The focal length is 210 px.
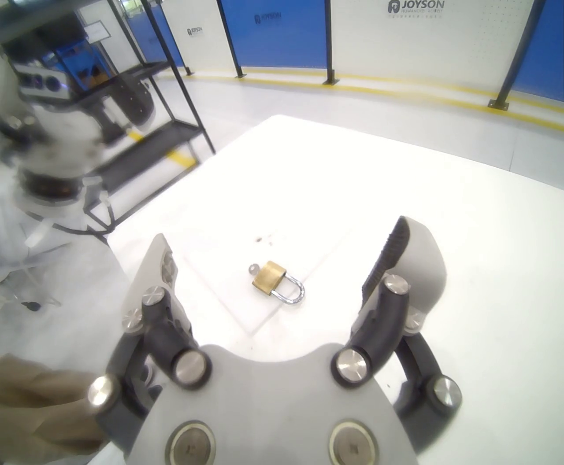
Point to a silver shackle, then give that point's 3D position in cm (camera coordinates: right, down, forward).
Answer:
(292, 293), at (2.0, 10.3, 30.9)

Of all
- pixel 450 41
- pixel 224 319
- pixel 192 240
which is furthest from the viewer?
pixel 450 41

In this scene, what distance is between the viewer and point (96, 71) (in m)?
2.68

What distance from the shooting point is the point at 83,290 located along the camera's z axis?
4.005 feet

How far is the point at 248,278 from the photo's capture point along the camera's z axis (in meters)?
0.34

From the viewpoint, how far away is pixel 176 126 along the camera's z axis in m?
1.20

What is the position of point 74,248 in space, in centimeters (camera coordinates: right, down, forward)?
(-147.9, 18.2, 146.6)

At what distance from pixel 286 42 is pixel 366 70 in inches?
36.99

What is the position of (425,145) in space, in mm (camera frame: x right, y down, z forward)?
(957, -510, 1343)

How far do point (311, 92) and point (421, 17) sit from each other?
104.1 centimetres

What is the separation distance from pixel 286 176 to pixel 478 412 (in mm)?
448

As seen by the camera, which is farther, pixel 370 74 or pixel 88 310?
pixel 370 74

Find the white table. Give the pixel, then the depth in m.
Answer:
(397, 184), 0.397 m

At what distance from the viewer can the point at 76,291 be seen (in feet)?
4.03

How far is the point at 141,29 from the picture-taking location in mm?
2786

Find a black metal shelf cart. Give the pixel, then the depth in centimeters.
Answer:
[145,145], 111.9 centimeters

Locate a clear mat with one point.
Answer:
[229, 291]

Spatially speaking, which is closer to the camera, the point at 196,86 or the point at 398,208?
the point at 398,208

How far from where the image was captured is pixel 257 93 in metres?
2.42

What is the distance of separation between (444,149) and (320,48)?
5.420 ft

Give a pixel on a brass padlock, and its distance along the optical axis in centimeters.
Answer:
[269, 277], 31.4 centimeters

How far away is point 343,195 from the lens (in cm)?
40.6
